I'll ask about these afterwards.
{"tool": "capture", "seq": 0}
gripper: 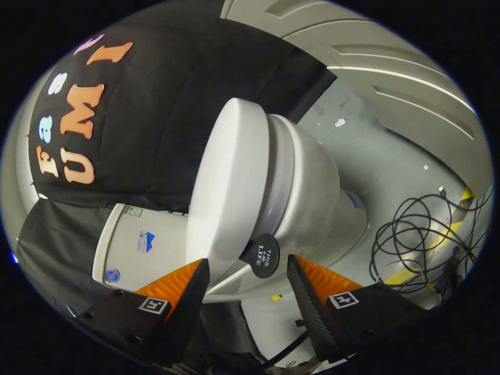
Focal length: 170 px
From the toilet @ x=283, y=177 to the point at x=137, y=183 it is 1.379 m.
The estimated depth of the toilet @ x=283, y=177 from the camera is 0.194 m.
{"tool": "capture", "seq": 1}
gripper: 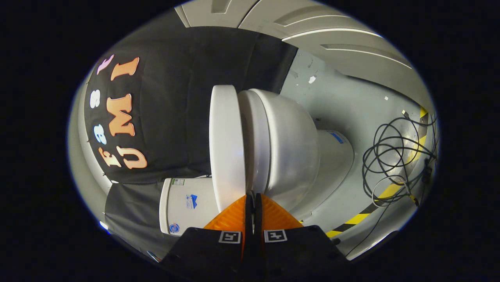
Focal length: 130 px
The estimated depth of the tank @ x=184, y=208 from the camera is 0.431 m.
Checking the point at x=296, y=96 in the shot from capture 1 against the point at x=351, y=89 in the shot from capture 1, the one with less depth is the point at x=351, y=89 in the shot from capture 1.
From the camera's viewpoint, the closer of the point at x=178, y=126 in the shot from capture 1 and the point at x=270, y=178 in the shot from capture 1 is the point at x=270, y=178 in the shot from capture 1.
